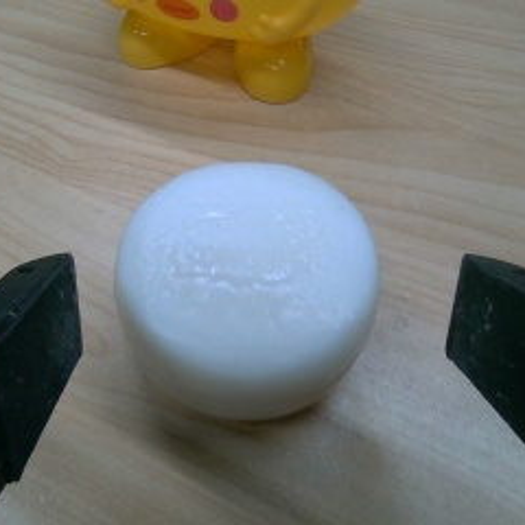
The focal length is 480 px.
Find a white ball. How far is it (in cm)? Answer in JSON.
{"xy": [250, 287], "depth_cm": 10.6}
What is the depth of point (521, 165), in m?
0.174
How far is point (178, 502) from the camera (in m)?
0.116
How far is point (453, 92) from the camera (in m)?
0.197
